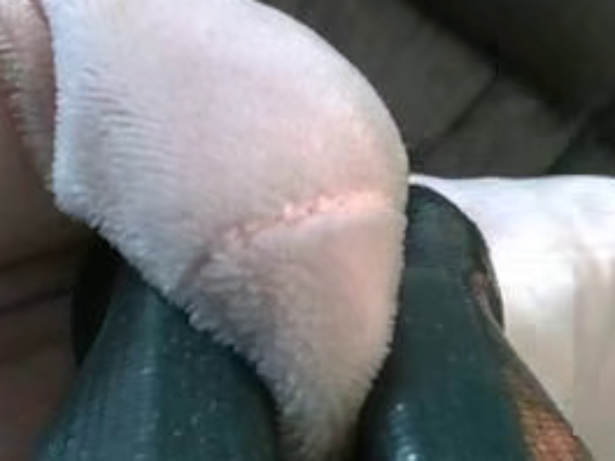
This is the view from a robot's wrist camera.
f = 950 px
Input: How far back from the lens is the spot at (x=271, y=203), in cm?
Output: approximately 6.3 cm
Input: I want to know how far the spot at (x=10, y=215) is from the camera. Answer in cm.
Output: approximately 8.1 cm
Input: Say how far the spot at (x=171, y=161) is from the spot at (x=236, y=278). Answer in cm.
Output: approximately 1.0 cm
Input: The spot at (x=171, y=161) closer than 4 cm to the lens? Return a boolean.
Output: false
Input: I'd like the distance from the camera to the spot at (x=85, y=187). Answer in cm.
Output: approximately 6.7 cm
Input: Guess how far the spot at (x=509, y=378) is from the lens. Answer in cm.
Output: approximately 6.3 cm
Input: Please give distance of the spot at (x=271, y=203) from the spot at (x=85, y=187). Answer in cm.
Output: approximately 1.4 cm
